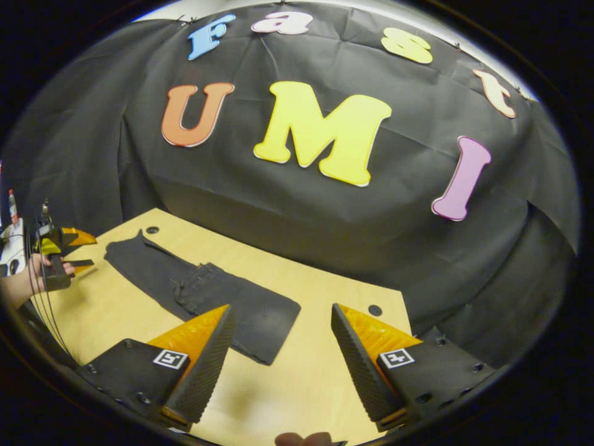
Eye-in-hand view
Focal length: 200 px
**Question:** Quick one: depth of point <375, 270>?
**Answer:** 67.4 cm.

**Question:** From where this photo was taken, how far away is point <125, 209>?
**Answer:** 68.7 cm.

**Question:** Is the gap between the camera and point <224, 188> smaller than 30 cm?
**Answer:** No.

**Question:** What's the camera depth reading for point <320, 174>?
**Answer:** 55.8 cm.

